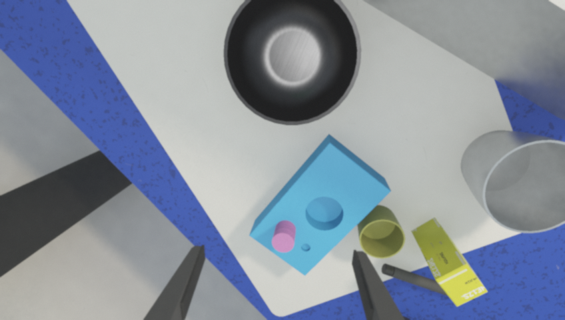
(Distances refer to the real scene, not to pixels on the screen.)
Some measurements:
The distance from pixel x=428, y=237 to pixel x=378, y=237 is 4.8 cm.
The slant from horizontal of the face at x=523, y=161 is 0 degrees.
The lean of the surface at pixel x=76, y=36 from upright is 90 degrees.
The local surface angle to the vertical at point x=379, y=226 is 90 degrees.
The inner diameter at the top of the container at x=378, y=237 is 3.8 cm.
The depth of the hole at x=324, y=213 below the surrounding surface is 1.6 cm.
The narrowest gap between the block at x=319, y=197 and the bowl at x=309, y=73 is 2.2 cm.
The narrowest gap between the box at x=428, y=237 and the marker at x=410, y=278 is 2.6 cm.
